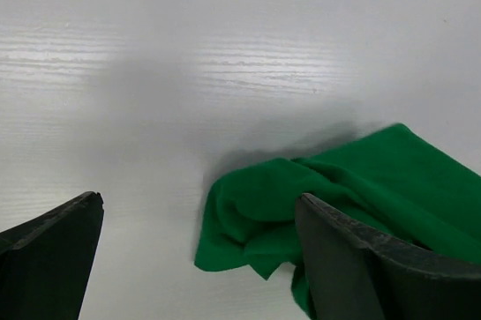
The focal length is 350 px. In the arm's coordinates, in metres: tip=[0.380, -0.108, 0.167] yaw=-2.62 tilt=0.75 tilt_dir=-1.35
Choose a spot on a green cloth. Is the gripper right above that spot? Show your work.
Green cloth: at (387, 179)
Spot straight below the gripper: (157, 148)
Offset right in the picture ≈ 0.203 m
Offset up in the picture ≈ -0.032 m
Picture right, in the arm's axes = (cos(yaw), sin(yaw)) = (cos(-2.62), sin(-2.62)) = (-0.867, -0.498)
Picture up, in the arm's axes = (-sin(yaw), cos(yaw)) = (0.498, -0.867)
Move = offset right * picture right + offset up * picture up = 0.203 * (-0.867, -0.498) + (-0.032) * (0.498, -0.867) = (-0.192, -0.073) m
New position = tip + move = (0.380, -0.108) + (-0.192, -0.073) = (0.188, -0.181) m
Distance to move = sqrt((-0.192)^2 + (-0.073)^2) = 0.205 m
Lined up (within 0.02 m)? 0.205 >= 0.02, so no
